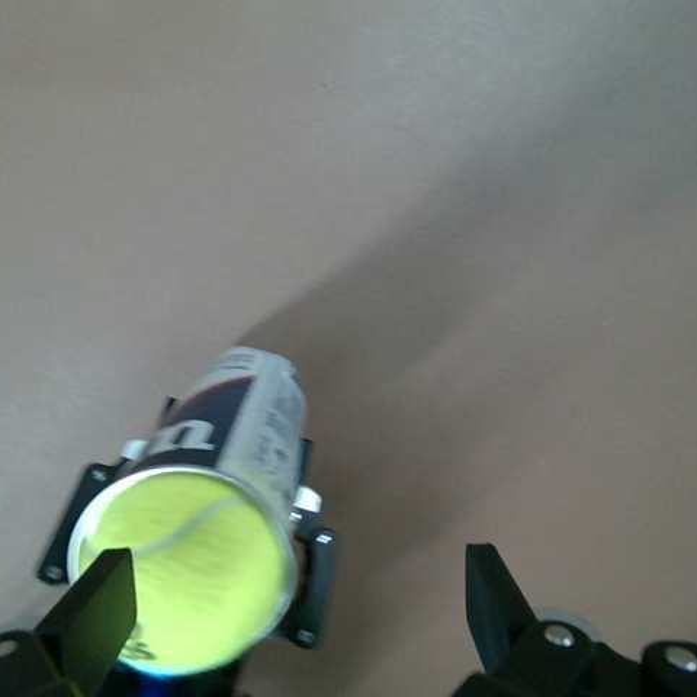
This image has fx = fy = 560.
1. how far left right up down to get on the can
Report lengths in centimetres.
3.6 to the left, then 0.5 up
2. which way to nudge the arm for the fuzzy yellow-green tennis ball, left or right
left
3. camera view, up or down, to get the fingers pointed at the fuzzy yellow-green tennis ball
down
